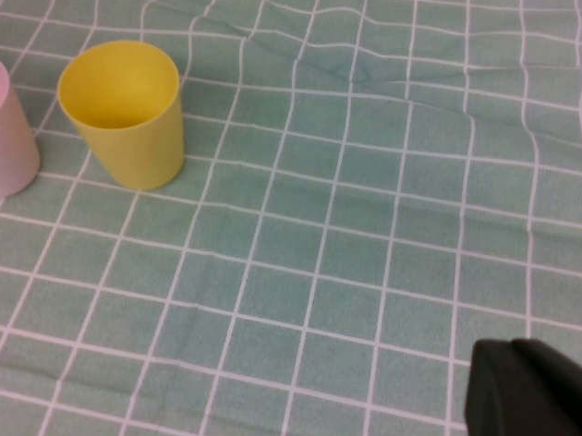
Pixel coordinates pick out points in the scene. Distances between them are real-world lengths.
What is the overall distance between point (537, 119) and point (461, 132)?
0.249 ft

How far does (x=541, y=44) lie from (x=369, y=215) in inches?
9.68

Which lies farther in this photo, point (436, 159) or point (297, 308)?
point (436, 159)

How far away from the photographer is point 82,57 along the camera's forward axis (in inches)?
14.53

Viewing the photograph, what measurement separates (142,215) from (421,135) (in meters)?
0.226

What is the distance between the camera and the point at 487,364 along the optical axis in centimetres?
10.2

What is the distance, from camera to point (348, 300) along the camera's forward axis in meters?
0.384

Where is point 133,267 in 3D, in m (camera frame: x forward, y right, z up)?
(0.391, -0.110, -0.035)

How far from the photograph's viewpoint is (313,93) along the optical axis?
1.529 ft

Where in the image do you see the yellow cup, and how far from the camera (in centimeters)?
[123, 112], 41.8 centimeters

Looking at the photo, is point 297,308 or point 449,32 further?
point 449,32

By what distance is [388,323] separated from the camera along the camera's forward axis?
0.377 metres

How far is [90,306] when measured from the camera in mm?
376

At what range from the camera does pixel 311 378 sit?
0.357 meters

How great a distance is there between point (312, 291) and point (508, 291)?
5.36 inches

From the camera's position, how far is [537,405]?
8.5 centimetres

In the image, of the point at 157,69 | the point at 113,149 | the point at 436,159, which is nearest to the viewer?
the point at 113,149

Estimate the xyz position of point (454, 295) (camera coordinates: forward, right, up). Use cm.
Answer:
(39.0, 11.4, -5.4)
